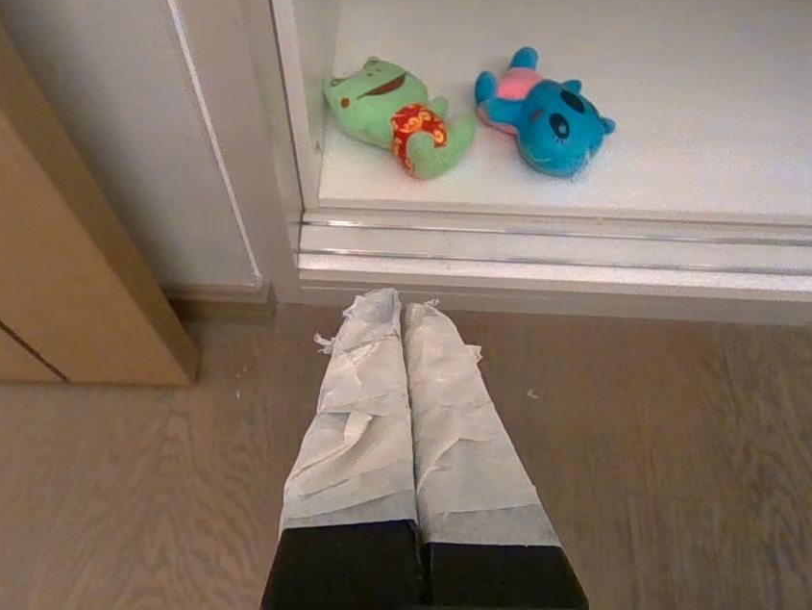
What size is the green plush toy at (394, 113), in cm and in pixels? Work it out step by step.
True size ≈ 17.9 cm
Endpoints: (340, 77), (460, 158)
Size in the image = sqrt((460 - 340)^2 + (158 - 77)^2) = 145 px
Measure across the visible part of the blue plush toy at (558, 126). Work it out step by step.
True size ≈ 15.0 cm
Endpoints: (503, 74), (590, 157)
Size in the image = sqrt((590 - 503)^2 + (157 - 74)^2) = 120 px
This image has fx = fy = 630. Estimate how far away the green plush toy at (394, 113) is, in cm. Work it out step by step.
Depth = focal length * true size / size in the image = 630 * 17.9 / 145 = 77.8 cm
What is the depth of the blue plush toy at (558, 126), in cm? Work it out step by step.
Depth = focal length * true size / size in the image = 630 * 15.0 / 120 = 78.8 cm
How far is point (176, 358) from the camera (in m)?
0.69
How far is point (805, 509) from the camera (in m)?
0.68
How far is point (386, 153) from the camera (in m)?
0.82
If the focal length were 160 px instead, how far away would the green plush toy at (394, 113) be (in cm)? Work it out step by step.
Depth = focal length * true size / size in the image = 160 * 17.9 / 145 = 19.8 cm
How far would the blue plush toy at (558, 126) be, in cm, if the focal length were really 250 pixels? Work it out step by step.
Depth = focal length * true size / size in the image = 250 * 15.0 / 120 = 31.2 cm
